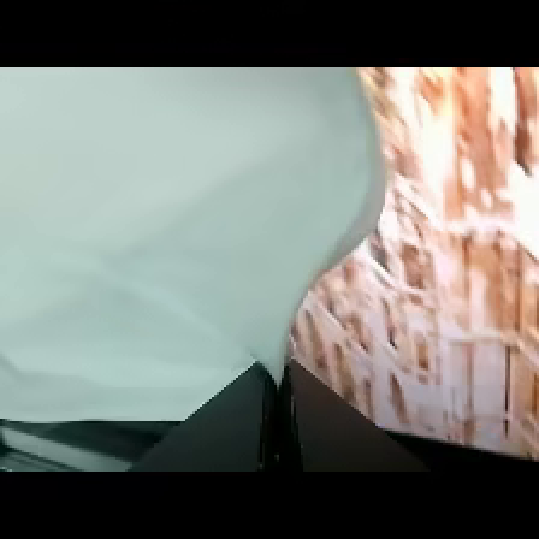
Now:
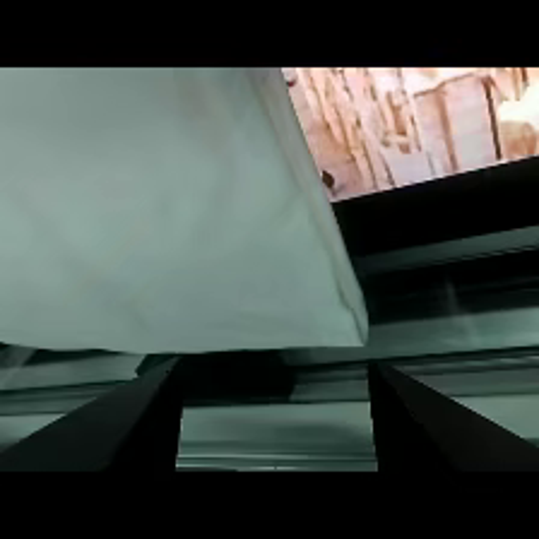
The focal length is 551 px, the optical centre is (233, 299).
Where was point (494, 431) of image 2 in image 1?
on the gripper
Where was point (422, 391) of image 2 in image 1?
on the gripper
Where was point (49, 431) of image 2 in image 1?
on the gripper
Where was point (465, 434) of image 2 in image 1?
on the gripper
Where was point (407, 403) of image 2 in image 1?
on the gripper
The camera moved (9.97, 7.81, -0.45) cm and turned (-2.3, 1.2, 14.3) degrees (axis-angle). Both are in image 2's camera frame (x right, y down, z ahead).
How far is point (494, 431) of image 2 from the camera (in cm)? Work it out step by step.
Match in image 1: it moves with the camera, so can't triangulate
Depth ≈ 12.1 cm
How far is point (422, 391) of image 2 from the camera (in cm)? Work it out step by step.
Match in image 1: it moves with the camera, so can't triangulate
Depth ≈ 14.7 cm
